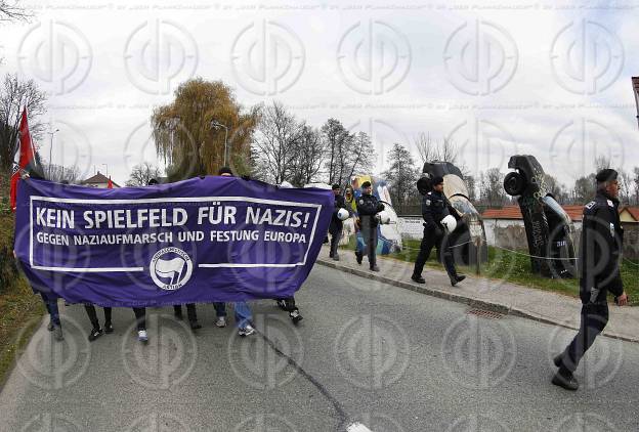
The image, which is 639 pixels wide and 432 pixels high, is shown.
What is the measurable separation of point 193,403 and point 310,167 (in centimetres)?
5369

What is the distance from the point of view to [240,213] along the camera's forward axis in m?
5.69

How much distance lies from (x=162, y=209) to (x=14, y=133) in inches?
1110

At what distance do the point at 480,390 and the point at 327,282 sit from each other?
5.88 metres

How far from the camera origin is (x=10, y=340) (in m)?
5.93

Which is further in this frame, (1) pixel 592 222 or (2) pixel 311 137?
(2) pixel 311 137

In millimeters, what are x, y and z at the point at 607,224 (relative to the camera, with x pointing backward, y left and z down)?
(-4176, -2533, 76)

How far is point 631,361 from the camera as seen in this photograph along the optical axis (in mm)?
4992

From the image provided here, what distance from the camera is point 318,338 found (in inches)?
227

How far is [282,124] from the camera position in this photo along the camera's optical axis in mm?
58250

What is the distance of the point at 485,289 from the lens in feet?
28.2

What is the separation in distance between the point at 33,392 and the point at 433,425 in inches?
140

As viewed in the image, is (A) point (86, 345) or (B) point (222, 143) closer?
(A) point (86, 345)

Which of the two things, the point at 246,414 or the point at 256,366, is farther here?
the point at 256,366

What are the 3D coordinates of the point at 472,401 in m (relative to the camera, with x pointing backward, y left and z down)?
(-3.98, -1.28, 1.56)

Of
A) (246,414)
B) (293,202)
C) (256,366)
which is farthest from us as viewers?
(293,202)

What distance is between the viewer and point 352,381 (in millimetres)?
4430

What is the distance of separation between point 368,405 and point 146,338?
3033 mm

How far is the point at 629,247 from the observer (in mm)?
12961

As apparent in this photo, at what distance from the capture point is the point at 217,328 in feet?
20.6

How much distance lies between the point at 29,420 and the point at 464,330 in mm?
4816

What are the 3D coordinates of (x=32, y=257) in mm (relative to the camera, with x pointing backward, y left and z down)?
(-5410, 3270, 472)

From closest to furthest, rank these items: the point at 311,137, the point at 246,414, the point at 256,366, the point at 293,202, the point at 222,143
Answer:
1. the point at 246,414
2. the point at 256,366
3. the point at 293,202
4. the point at 222,143
5. the point at 311,137
